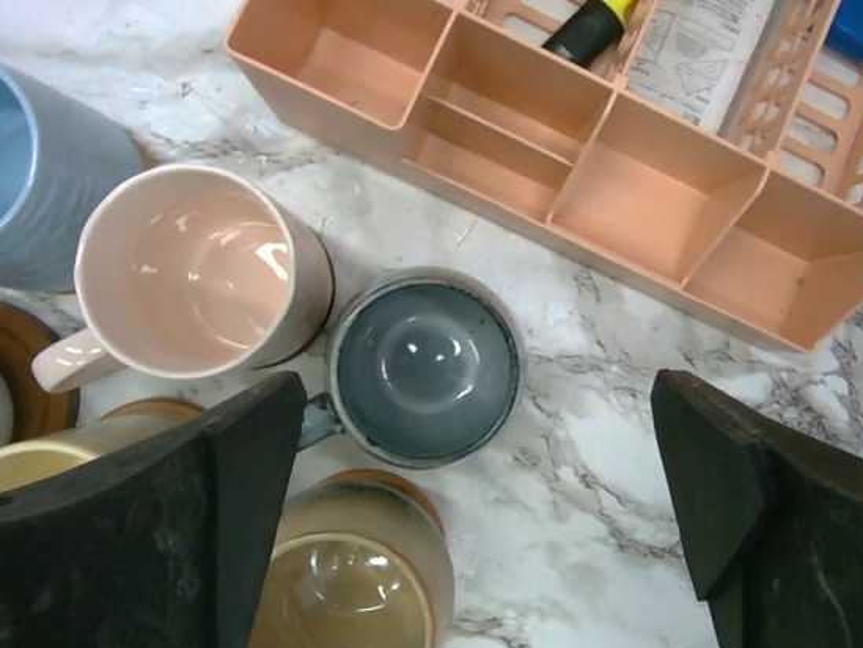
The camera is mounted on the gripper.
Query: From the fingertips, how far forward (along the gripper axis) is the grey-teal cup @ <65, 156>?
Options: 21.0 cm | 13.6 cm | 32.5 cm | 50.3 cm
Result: 13.6 cm
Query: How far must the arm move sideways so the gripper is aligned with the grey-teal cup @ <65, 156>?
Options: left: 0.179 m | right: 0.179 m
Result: left: 0.179 m
